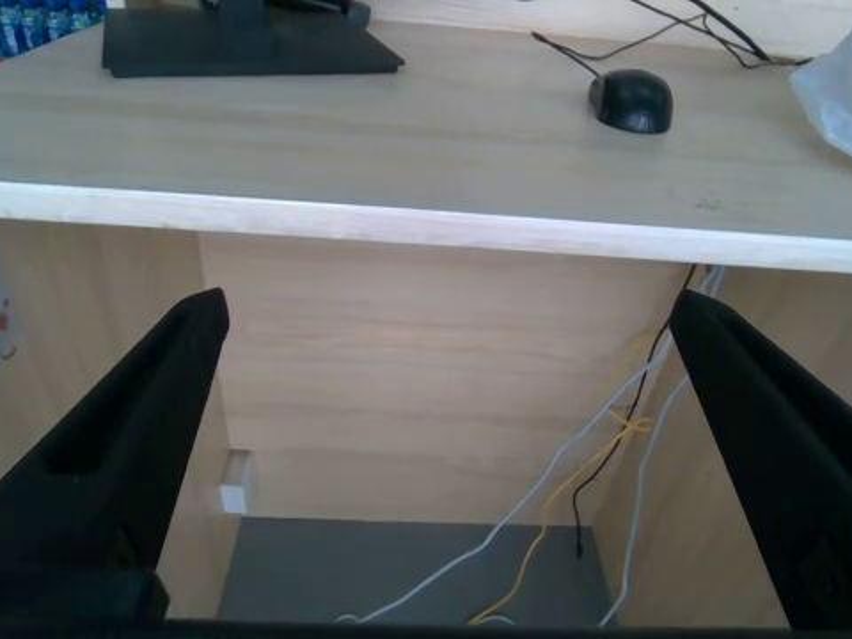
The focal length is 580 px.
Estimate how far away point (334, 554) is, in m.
1.153
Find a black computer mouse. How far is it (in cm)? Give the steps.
Pixel: (631, 94)
Endpoints: (590, 102), (671, 102)
Size in pixels = 671 - 590 = 81 px
True size ≈ 5.6 cm
Distance = focal length · true size / size in pixels = 580 · 5.6 / 81 = 40.1 cm
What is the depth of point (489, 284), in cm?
86.7
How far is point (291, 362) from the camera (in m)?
0.957
